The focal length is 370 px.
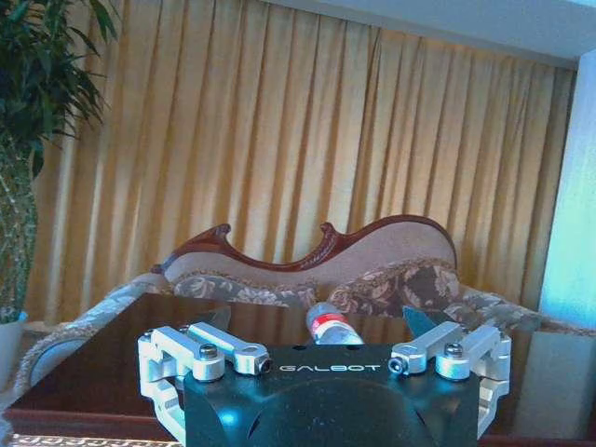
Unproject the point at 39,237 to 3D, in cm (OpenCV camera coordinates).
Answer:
(-162.7, 5.8, 228.0)

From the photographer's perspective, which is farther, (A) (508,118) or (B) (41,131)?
(A) (508,118)

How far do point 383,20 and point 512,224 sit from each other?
5.852 ft

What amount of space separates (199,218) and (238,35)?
1.230m

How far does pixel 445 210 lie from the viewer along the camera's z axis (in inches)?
106.96

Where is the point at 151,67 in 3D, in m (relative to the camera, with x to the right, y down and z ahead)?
(-0.943, -1.024, 2.327)

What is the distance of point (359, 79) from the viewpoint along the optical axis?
8.267 feet

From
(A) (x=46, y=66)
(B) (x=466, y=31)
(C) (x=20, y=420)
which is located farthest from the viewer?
(B) (x=466, y=31)

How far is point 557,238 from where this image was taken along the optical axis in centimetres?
233.5

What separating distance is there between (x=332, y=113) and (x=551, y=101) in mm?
1731

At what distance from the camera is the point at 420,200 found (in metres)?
2.697

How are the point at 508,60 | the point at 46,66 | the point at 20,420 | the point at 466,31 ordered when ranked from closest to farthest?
the point at 20,420, the point at 46,66, the point at 466,31, the point at 508,60

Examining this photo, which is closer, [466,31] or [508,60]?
[466,31]

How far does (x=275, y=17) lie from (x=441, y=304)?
2.078m

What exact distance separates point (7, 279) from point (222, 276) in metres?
1.029

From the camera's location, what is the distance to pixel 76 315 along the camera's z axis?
236.0cm

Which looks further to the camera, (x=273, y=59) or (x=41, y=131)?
(x=273, y=59)

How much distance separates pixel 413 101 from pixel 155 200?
192.8cm

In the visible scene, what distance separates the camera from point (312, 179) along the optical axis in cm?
253.3

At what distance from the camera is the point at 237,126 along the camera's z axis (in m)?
2.435

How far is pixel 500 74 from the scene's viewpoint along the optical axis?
272.2 cm

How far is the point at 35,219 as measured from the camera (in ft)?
5.856

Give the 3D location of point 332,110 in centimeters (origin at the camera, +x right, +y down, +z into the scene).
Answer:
(23.3, -81.0, 252.4)
